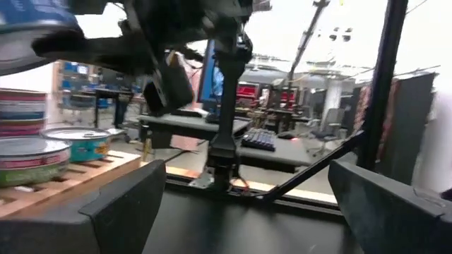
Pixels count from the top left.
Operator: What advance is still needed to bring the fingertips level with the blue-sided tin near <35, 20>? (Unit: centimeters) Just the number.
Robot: 7
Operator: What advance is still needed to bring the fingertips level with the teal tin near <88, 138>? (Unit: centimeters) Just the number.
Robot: 20
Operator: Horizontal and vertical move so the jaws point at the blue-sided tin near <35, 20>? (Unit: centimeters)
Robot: left by 14, up by 7
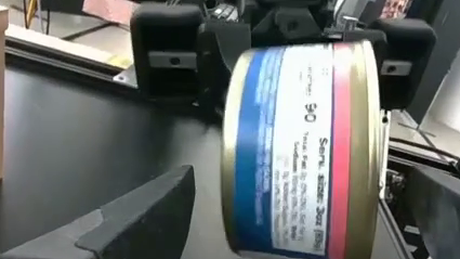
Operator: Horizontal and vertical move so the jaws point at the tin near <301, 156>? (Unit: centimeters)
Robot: left by 0, up by 1
